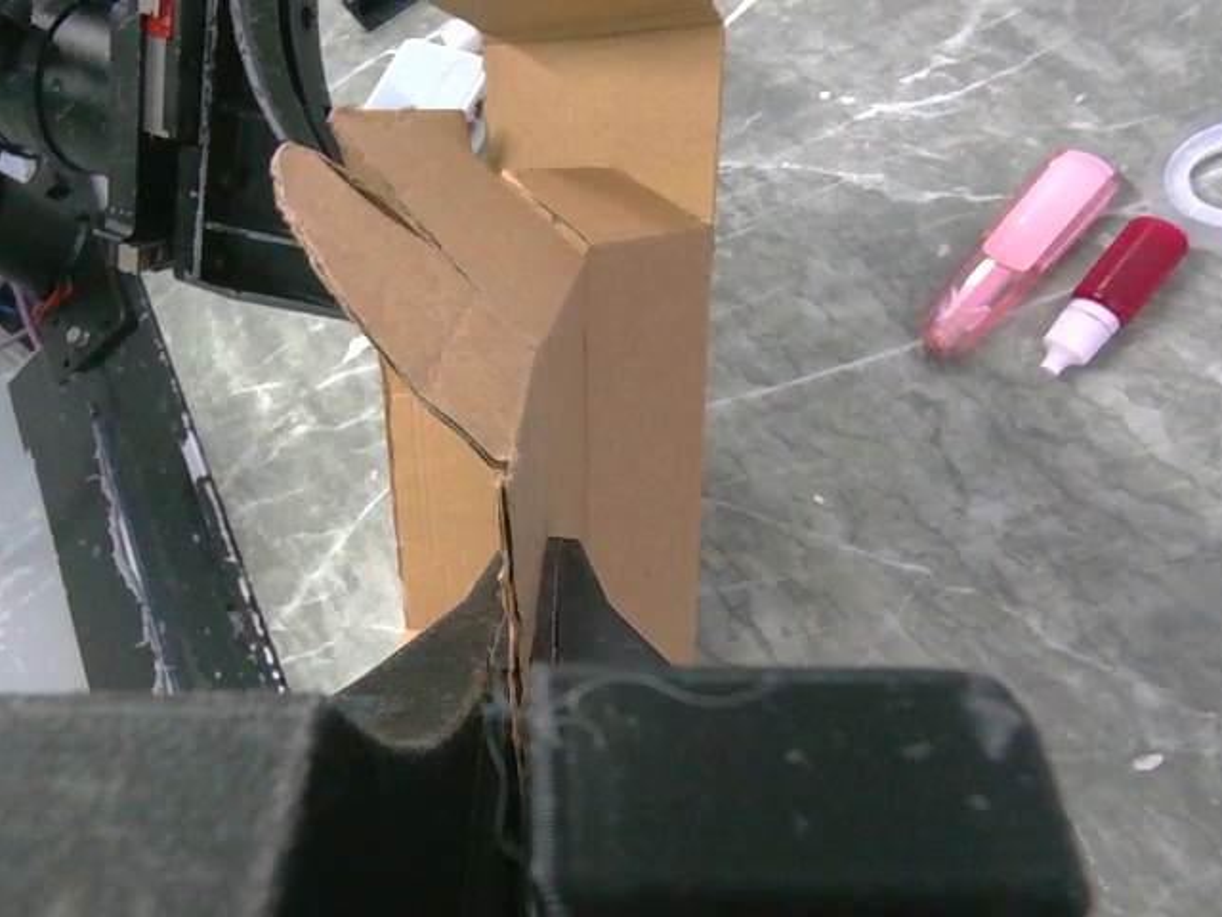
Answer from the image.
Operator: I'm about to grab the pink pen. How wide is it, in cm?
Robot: 2.4 cm
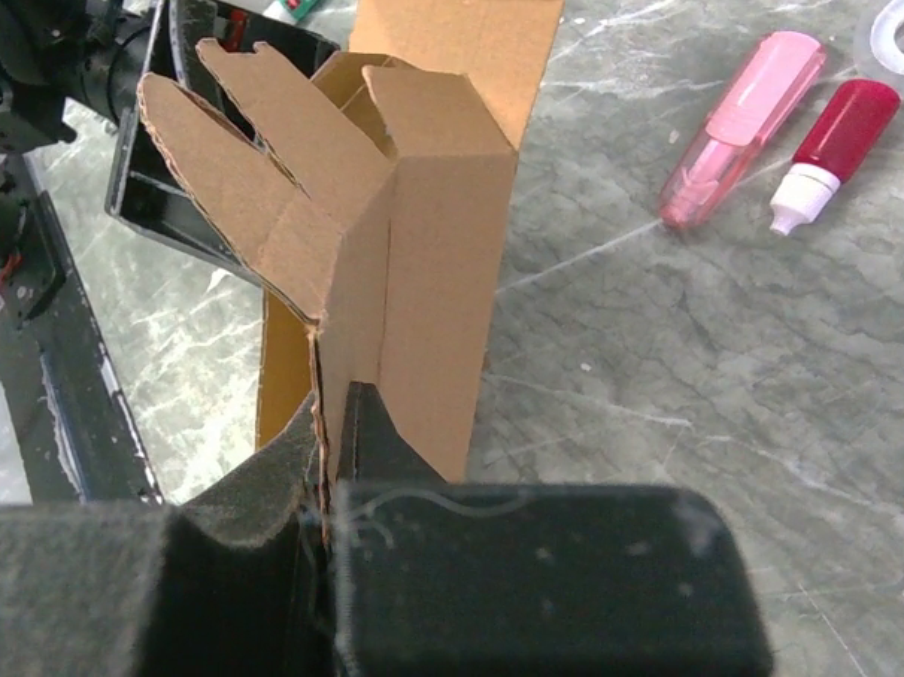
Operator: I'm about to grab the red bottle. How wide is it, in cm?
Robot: 2.0 cm
